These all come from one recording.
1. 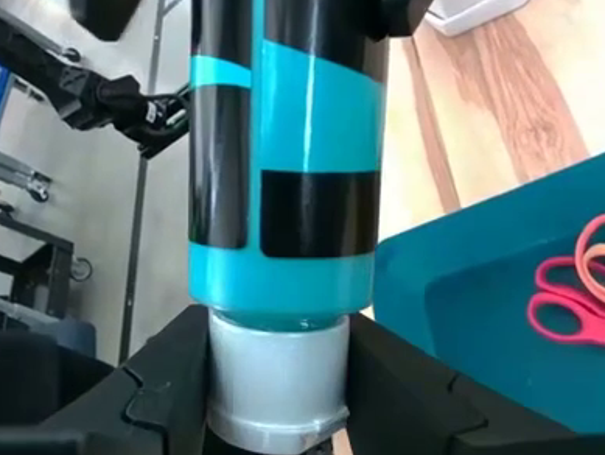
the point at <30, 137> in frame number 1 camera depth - 396.4 cm
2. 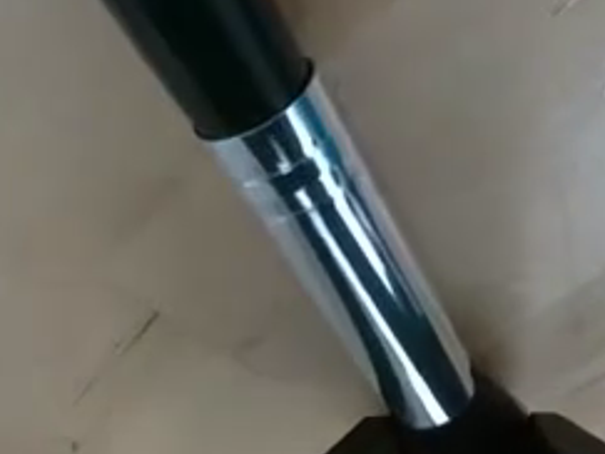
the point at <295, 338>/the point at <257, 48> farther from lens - the point at <295, 338>
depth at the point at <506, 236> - 9.5 cm
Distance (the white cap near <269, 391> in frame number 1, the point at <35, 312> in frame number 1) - 161.1 cm
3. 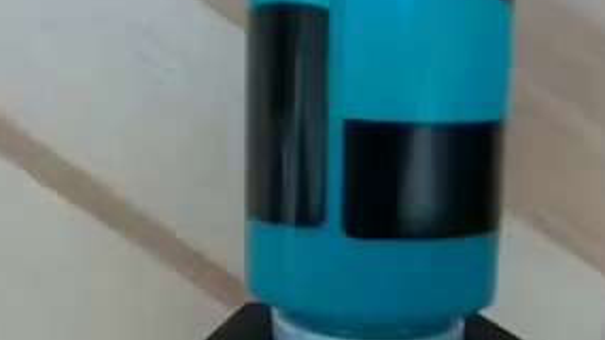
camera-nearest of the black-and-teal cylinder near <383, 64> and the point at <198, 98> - the black-and-teal cylinder near <383, 64>
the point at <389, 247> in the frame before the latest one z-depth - 8.8 cm
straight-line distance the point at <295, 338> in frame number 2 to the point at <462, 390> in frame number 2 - 2.3 cm
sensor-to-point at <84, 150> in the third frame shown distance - 12.7 cm
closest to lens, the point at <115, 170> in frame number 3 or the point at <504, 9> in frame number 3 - the point at <504, 9> in frame number 3
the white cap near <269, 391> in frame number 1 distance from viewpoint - 8.5 cm
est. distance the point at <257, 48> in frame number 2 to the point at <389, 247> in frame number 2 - 2.7 cm
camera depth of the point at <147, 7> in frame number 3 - 12.5 cm
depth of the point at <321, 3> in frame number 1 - 7.8 cm
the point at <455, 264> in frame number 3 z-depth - 8.3 cm
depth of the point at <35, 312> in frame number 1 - 145.2 cm
